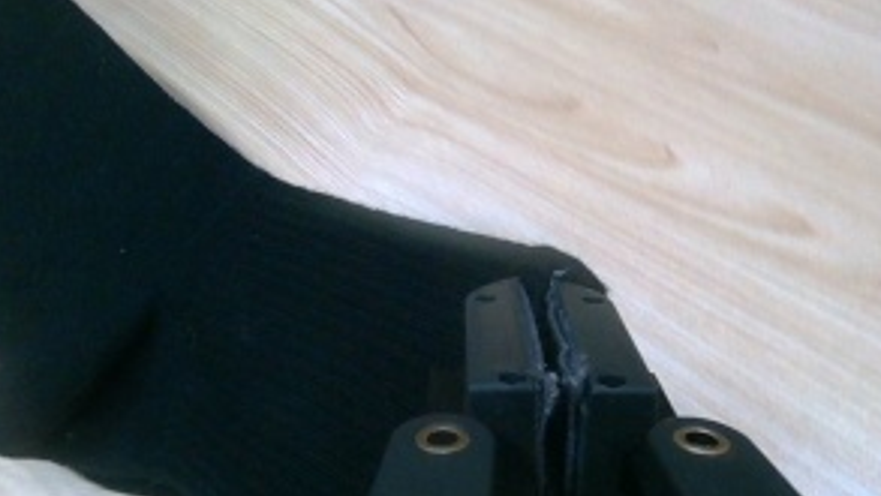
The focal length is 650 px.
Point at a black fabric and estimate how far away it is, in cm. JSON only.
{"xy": [214, 317], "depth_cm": 19.0}
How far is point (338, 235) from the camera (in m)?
0.19
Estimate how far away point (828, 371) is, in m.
0.18
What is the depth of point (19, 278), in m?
0.20
